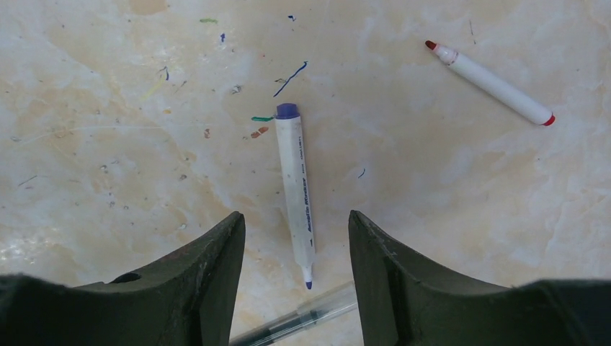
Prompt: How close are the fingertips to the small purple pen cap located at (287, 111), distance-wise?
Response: Approximately 54 millimetres.

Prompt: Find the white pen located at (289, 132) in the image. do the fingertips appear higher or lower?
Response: Lower.

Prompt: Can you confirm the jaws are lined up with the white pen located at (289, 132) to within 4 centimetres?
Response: yep

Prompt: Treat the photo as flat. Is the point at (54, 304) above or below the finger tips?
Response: Below.

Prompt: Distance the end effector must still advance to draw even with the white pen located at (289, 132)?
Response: 40 millimetres.

